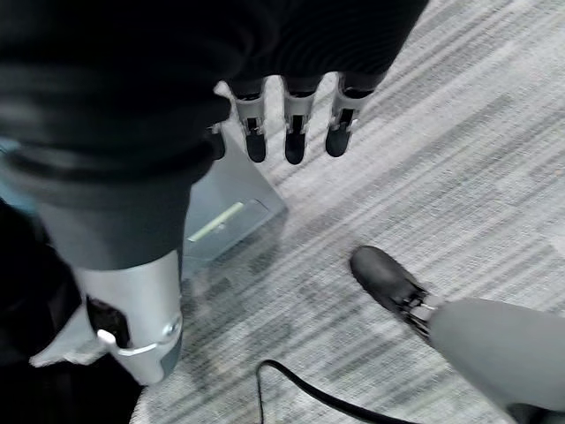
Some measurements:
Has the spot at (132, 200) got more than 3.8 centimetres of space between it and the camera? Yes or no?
Yes
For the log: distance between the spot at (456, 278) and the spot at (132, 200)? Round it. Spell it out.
Fifty-one centimetres
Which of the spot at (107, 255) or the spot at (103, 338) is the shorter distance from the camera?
The spot at (107, 255)
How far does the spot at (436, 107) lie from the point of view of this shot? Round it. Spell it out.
Forty-nine centimetres
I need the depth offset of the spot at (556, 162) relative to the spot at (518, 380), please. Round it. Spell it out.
Twenty-nine centimetres
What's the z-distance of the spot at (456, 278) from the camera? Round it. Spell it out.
Forty-five centimetres
